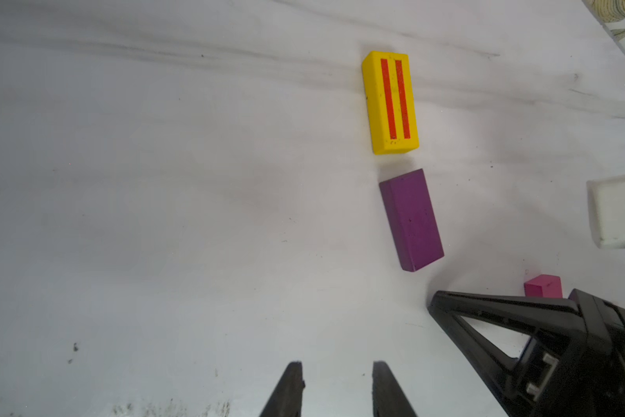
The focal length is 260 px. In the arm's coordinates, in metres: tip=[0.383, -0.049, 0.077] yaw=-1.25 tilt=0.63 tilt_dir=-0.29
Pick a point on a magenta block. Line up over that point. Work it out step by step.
Magenta block: at (543, 286)
Spot straight below the gripper: (295, 324)
Gap right in the picture ≈ 0.210 m
Gap up in the picture ≈ 0.009 m
Picture right, in the arm's axes = (cos(yaw), sin(yaw)) = (cos(-1.25), sin(-1.25)) = (0.315, -0.949)
Picture up, in the arm's axes = (-sin(yaw), cos(yaw)) = (0.949, 0.315)
Move = gap right * picture right + gap up * picture up = 0.210 * (0.315, -0.949) + 0.009 * (0.949, 0.315) = (0.075, -0.196) m
New position = tip + move = (0.383, -0.049) + (0.075, -0.196) = (0.458, -0.245) m
Distance to move = sqrt(0.075^2 + (-0.196)^2) = 0.210 m
Lined up before moving (within 0.02 m)? 0.210 >= 0.02, so no
